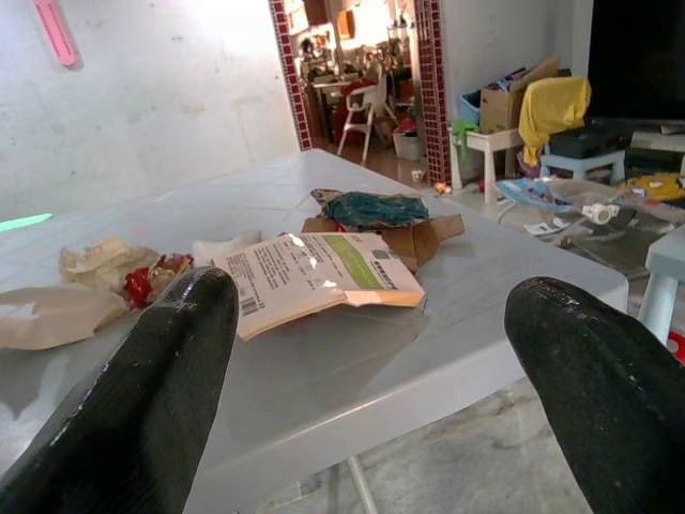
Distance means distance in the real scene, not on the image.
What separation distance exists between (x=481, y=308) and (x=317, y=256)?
0.472 ft

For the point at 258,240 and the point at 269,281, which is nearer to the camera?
the point at 269,281

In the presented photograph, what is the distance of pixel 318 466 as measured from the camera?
0.289 m

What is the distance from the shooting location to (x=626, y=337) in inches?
2.77

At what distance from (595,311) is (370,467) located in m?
1.120

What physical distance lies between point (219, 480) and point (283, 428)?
0.153 feet

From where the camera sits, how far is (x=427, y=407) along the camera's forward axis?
0.308m

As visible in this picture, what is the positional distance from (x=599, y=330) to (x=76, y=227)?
100.7 cm

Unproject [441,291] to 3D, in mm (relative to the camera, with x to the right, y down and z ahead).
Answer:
(85, 31, 384)

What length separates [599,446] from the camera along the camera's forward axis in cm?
7.1

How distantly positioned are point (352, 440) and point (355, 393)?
3.3cm

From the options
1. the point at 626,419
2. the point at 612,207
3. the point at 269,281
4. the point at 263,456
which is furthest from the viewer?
the point at 612,207

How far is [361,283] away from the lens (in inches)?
13.77

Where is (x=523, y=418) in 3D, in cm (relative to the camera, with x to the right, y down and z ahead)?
(46.4, 41.9, 112.4)

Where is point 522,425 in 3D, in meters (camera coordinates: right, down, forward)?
(0.454, 0.431, 1.105)

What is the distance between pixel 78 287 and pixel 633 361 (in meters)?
0.492

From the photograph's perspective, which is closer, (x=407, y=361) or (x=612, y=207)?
(x=407, y=361)

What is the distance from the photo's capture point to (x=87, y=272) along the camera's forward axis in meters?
0.456

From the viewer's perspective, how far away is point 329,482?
3.521 ft

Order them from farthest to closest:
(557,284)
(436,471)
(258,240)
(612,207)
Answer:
1. (612,207)
2. (436,471)
3. (258,240)
4. (557,284)

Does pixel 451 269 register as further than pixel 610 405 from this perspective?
Yes

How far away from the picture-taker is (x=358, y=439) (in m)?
0.294

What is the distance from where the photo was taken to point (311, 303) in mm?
319
